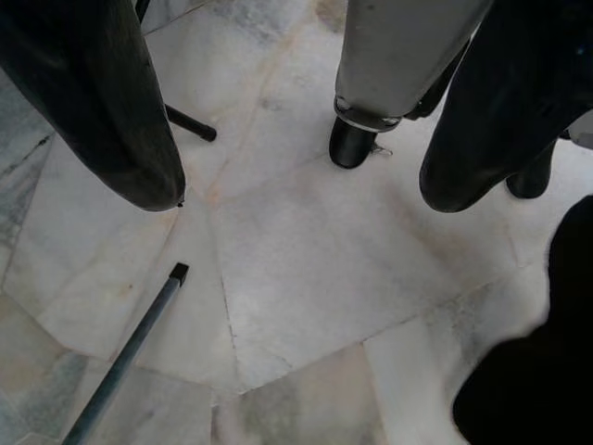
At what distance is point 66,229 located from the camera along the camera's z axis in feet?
2.128

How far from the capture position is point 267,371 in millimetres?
643

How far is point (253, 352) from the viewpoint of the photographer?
0.642 metres

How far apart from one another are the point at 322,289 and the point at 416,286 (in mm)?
159

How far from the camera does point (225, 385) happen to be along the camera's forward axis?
645mm

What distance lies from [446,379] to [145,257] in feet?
1.837

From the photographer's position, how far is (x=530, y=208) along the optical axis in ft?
2.037

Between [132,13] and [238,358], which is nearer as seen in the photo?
[132,13]

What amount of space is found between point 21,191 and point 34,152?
7.3 centimetres

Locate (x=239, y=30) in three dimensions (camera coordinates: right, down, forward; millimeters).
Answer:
(-97, -335, 623)

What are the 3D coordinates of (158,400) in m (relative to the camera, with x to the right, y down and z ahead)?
(-0.243, 0.302, 0.649)

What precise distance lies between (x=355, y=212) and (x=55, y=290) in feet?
1.789

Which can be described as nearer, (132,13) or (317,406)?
(132,13)

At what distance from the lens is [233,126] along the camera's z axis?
2.067 feet

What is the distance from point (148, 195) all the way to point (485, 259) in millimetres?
642

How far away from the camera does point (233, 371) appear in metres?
0.644

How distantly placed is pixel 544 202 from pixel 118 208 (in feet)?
2.383

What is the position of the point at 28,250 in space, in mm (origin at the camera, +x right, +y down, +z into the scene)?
(-476, 39, 653)

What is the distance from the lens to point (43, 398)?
659mm

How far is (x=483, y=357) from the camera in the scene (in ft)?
2.075
